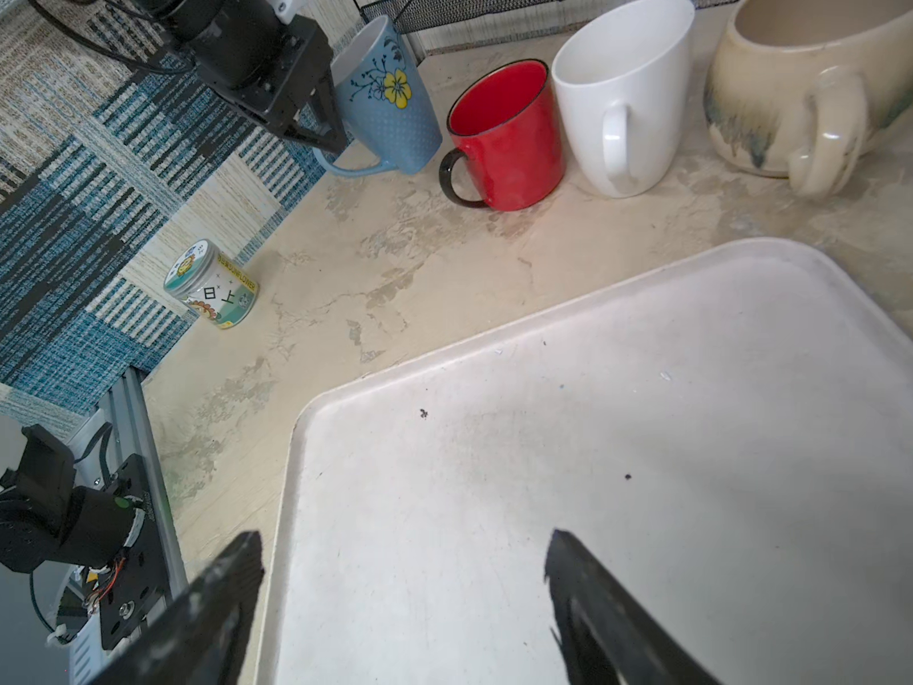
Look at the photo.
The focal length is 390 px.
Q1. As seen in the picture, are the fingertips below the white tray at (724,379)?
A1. yes

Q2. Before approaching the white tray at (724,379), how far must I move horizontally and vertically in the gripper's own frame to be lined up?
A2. 17.9cm right / 2.8cm down

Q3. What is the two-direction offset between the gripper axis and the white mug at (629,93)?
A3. 14.1cm right / 10.6cm up

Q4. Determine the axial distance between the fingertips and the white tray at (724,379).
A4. 11.7cm

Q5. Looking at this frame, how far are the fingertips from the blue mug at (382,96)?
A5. 32.2cm

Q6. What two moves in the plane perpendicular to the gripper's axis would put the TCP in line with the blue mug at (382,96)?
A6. 1.4cm left / 11.1cm up

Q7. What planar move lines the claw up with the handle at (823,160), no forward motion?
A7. 20.7cm right / 7.5cm up

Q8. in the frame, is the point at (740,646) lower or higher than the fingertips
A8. lower

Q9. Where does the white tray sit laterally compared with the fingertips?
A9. 17.9cm right

